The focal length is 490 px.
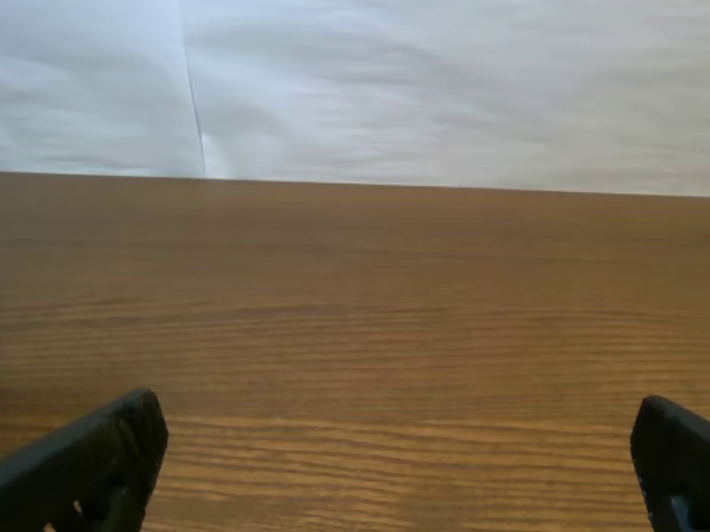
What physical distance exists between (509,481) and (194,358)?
0.766 feet

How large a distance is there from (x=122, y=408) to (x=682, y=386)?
372 millimetres

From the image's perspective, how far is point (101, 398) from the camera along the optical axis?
1.094 feet

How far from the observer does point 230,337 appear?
1.259 ft

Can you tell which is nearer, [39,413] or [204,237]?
[39,413]

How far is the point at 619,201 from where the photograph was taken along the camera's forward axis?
1.961ft

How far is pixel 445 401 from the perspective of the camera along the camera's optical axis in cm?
32.4

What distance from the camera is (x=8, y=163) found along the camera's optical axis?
26.13 inches

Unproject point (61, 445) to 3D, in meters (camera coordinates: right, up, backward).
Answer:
(-0.045, -0.028, -0.078)

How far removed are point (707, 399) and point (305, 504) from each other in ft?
0.926

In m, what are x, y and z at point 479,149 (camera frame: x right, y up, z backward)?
(0.160, 0.148, -0.606)

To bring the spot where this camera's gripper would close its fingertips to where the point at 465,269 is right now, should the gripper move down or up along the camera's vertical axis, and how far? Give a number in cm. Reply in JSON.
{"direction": "up", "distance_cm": 2.8}

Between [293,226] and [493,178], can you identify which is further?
[493,178]

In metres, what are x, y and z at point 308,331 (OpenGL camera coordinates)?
(-0.036, -0.052, -0.389)

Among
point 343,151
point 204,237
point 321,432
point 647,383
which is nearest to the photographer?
point 321,432

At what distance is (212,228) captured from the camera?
53.7 cm

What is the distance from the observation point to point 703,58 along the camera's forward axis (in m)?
0.528

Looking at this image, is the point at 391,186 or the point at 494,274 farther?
the point at 391,186

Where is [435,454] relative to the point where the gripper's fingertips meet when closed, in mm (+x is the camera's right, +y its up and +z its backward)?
(40, -83, -190)

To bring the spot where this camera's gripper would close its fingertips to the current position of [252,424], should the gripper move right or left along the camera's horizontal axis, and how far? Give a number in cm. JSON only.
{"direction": "left", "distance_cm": 7.3}

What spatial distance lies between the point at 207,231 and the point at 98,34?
261 mm

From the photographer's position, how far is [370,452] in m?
0.292

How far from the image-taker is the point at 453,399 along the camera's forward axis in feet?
1.067

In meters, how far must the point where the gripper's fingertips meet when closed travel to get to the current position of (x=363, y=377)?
0.251

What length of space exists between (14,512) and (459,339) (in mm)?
338

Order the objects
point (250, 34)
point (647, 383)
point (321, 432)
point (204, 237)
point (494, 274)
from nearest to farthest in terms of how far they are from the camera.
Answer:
point (321, 432) → point (647, 383) → point (494, 274) → point (204, 237) → point (250, 34)

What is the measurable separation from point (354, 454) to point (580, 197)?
1.576 ft
